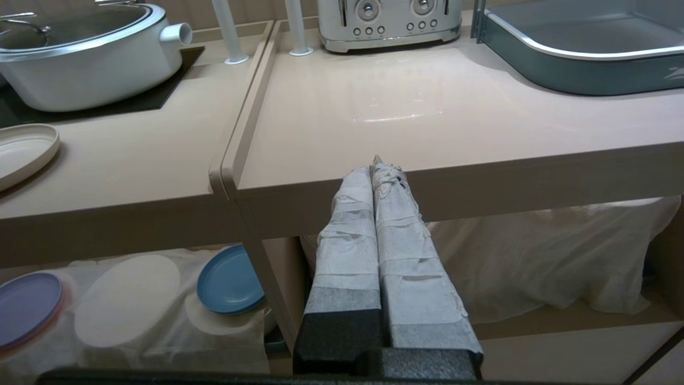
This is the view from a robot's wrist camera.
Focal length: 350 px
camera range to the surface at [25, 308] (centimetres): 82
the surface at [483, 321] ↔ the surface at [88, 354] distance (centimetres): 88
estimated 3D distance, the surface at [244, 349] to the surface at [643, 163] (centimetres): 76
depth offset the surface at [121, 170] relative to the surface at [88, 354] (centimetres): -26
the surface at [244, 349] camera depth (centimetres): 73
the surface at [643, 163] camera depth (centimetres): 42
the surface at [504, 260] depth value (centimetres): 70
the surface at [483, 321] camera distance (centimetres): 76
